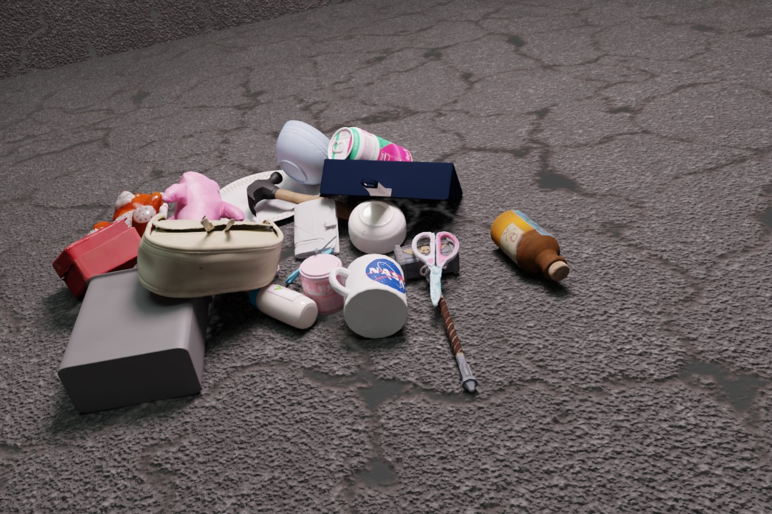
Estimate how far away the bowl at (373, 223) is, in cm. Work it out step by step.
Opposite edges: (348, 227), (406, 227)
Physical span ≈ 10.4 cm
Apparent span = 406 - 348 = 58 px
Focal length ≈ 660 px
Depth = focal length * physical span / apparent span = 660 * 10.4 / 58 = 118.3 cm
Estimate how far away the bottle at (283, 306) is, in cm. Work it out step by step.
Opposite edges: (249, 291), (316, 320)
Physical span ≈ 11.5 cm
Apparent span = sqrt((316 - 249)^2 + (320 - 291)^2) = 73 px
Depth = focal length * physical span / apparent span = 660 * 11.5 / 73 = 104.0 cm
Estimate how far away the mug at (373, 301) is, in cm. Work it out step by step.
Opposite edges: (358, 257), (390, 336)
Physical span ≈ 12.5 cm
Apparent span = sqrt((390 - 358)^2 + (336 - 257)^2) = 85 px
Depth = focal length * physical span / apparent span = 660 * 12.5 / 85 = 97.1 cm
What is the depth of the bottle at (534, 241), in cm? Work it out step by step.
Opposite edges: (496, 218), (565, 277)
Physical span ≈ 14.3 cm
Apparent span = sqrt((565 - 496)^2 + (277 - 218)^2) = 91 px
Depth = focal length * physical span / apparent span = 660 * 14.3 / 91 = 103.7 cm
